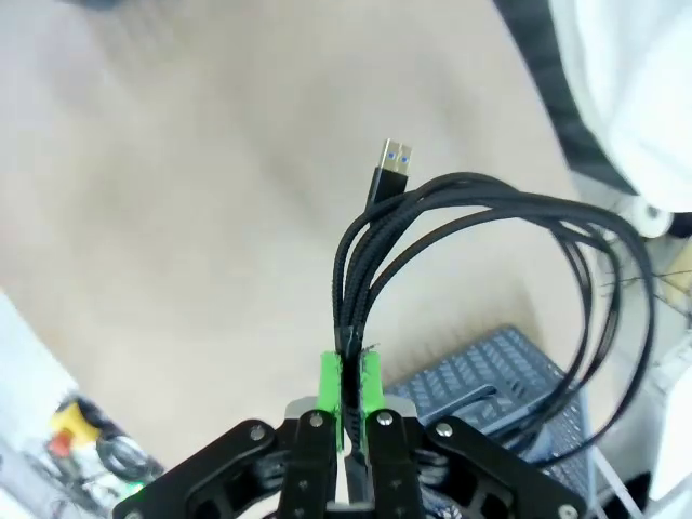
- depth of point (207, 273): 349mm.
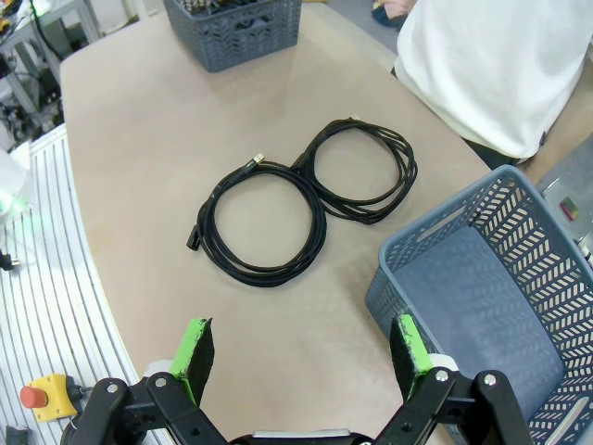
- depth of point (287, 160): 484mm.
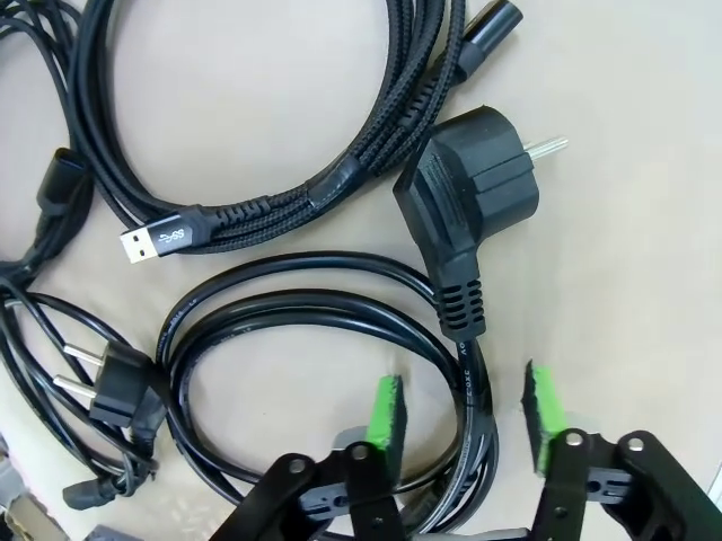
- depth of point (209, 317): 170mm.
